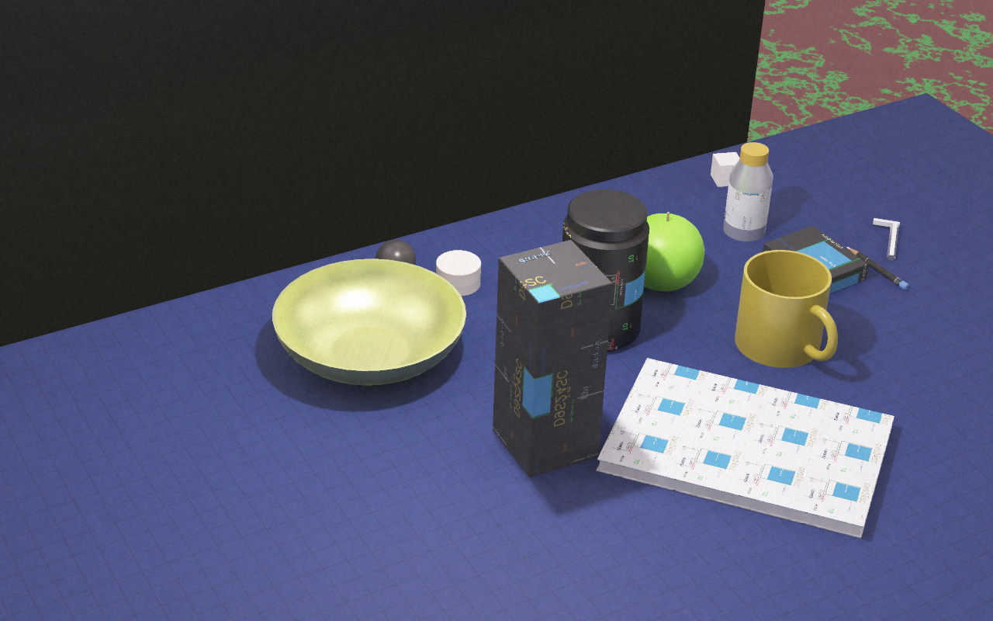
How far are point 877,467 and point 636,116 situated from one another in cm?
99.7

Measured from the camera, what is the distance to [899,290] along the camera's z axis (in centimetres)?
182.2

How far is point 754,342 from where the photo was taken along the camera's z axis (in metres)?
1.70

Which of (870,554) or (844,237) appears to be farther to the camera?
(844,237)

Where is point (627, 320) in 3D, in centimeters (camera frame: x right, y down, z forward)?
(13.0, 1.0, 169.8)

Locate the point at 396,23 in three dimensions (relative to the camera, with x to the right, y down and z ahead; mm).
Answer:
(-127, -362, 2163)

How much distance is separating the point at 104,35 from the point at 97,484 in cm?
65.1

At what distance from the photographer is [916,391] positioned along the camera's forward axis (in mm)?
1679

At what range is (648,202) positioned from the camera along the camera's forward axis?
76.88 inches

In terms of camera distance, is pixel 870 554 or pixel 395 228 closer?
pixel 870 554

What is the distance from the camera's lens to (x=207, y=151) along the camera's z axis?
2.12m

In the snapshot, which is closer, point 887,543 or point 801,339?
point 887,543

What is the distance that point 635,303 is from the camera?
169.4 centimetres

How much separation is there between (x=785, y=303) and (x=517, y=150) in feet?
2.58

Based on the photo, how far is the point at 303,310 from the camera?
1.72 m

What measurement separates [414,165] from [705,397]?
30.71 inches

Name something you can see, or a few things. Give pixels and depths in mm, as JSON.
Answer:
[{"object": "bottle", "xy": [749, 194], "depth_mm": 1857}, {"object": "box", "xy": [550, 356], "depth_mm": 1485}]

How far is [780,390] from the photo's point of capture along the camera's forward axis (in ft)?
5.42
